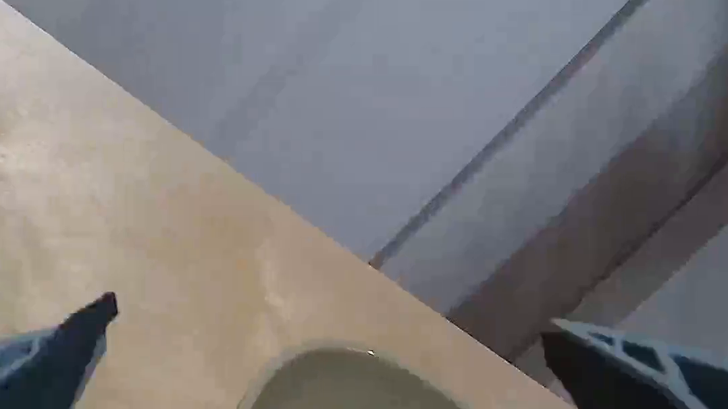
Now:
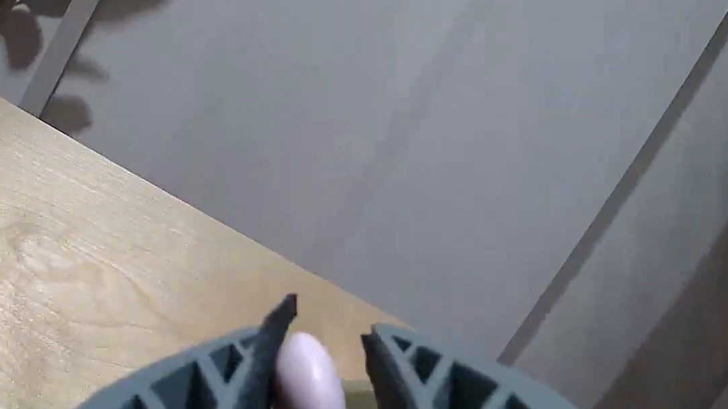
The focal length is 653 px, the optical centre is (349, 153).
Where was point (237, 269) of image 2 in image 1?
[183, 177]
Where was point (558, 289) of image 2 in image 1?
[452, 192]
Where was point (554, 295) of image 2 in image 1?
[447, 197]
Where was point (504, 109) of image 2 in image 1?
[436, 16]
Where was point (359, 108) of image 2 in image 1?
out of view
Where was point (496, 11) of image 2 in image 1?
out of view
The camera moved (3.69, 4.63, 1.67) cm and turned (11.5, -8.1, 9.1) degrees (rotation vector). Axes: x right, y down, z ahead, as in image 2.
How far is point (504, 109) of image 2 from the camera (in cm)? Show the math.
In image 1: (436, 16)
Lens distortion: small
With the camera's turn undone = (436, 16) rotated by (-11.5, 8.1, -9.1) degrees = (516, 127)
Shift in y = 127 - 109 = 18 px
Pixels from centre = 127 - 153 = -26 px
Depth = (focal length × move down - pixels from centre × move ahead) / shift = (653 × 4.63 - (-26) × 1.67) / 18 = (3023.39 - (-43.42)) / 18 = 3066.81 / 18 = 170.4 cm
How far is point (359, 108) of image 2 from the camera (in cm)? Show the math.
In image 1: out of view, so can't triangulate
Estimated depth ≈ 179.7 cm
